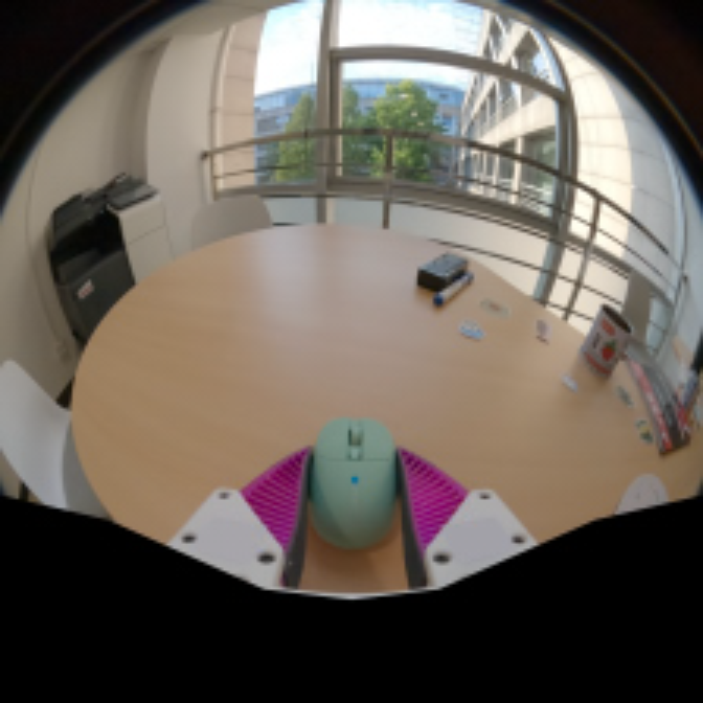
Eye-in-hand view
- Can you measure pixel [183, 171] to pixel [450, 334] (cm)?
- 208.0 cm or so.
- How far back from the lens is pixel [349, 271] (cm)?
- Approximately 47.1 cm.
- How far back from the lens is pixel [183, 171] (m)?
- Somewhere near 1.334 m.
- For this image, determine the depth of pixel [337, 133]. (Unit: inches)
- About 48.9 in from the camera.
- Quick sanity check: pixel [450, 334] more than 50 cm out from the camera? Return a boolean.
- false
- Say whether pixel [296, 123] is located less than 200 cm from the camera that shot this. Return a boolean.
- true
